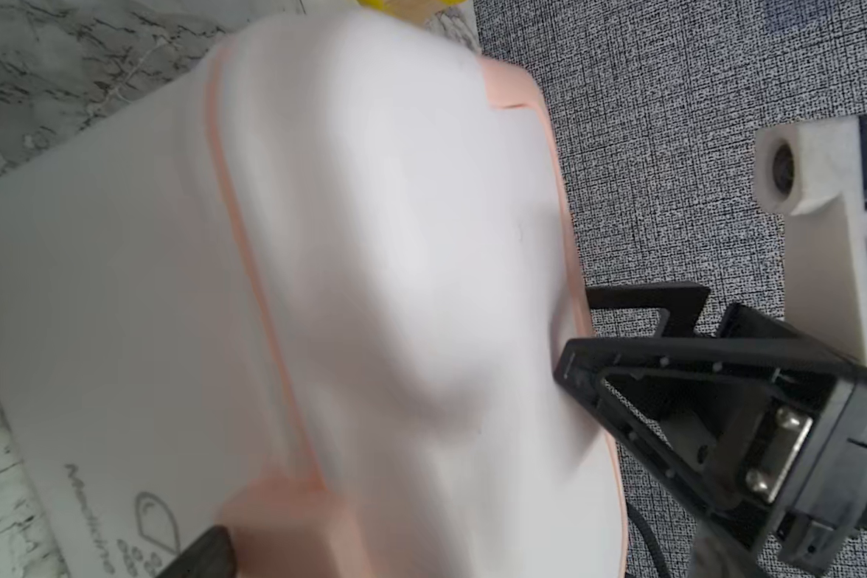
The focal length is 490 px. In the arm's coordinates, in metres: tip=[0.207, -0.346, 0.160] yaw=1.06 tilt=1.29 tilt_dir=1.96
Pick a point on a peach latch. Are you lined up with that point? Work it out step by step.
Peach latch: pixel (289, 531)
Going straight down, the gripper lands at: (128, 530)
Gap right in the image ≈ -0.020 m (measured in the arm's xy plane; from this camera angle, the point appears right of the landing spot)
Gap up in the image ≈ 0.003 m
Image right, in the arm's axes = (cos(yaw), sin(yaw)) = (cos(1.06), sin(1.06)) = (0.489, 0.872)
Image up, in the arm's axes = (-sin(yaw), cos(yaw)) = (-0.872, 0.489)
Move = gap right × image right + gap up × image up = -0.020 × (0.489, 0.872) + 0.003 × (-0.872, 0.489) = (-0.012, -0.016) m
Goal = tip + move = (0.207, -0.346) + (-0.012, -0.016) = (0.195, -0.362) m
Length of the move = √((-0.012)² + (-0.016)²) = 0.02000 m
Lined up (within 0.02 m)? 0.02000 ≥ 0.02, so no
